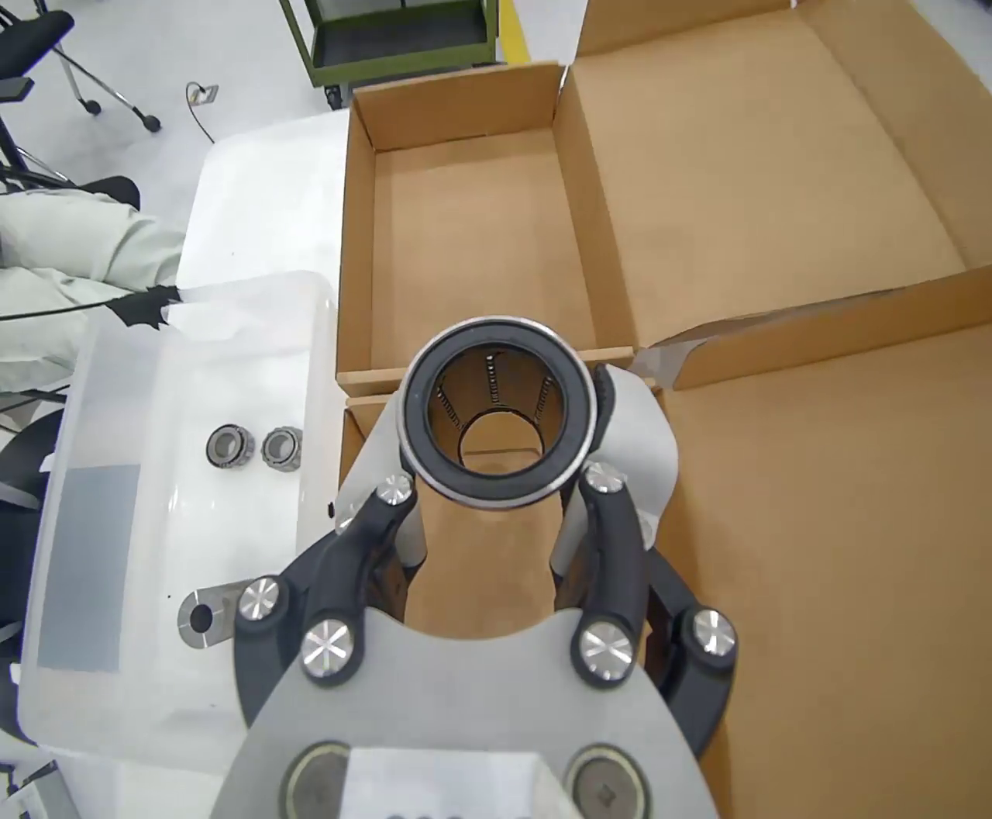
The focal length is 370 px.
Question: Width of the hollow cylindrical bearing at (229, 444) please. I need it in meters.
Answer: 0.040m

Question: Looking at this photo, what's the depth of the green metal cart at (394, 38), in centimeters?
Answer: 125.0cm

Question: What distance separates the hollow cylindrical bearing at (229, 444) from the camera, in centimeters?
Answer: 31.9cm

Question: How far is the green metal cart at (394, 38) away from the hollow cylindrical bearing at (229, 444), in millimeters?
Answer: 1604mm

